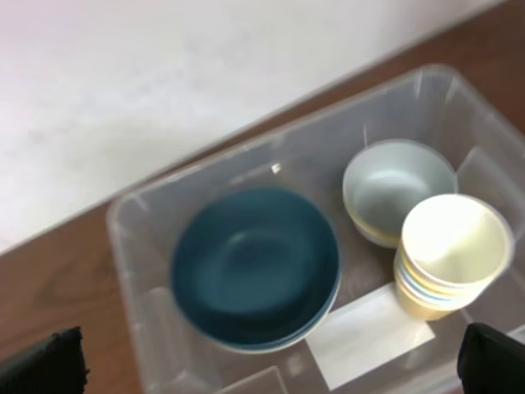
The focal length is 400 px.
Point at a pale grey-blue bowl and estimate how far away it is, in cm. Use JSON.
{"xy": [394, 187], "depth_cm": 47.3}
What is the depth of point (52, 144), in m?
0.46
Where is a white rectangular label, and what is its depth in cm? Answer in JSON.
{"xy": [370, 337], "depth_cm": 41.6}
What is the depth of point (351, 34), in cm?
54.8
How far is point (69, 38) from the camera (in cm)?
38.4
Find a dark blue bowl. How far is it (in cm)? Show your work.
Pixel: (255, 267)
Opposite edges: (197, 329), (317, 209)
Size in the image = sqrt((317 - 197)**2 + (329 - 209)**2) = 170 px
Actual size ~ 16.4 cm
Depth = focal length * actual size / size in the image = 400 * 16.4 / 170 = 38.6 cm
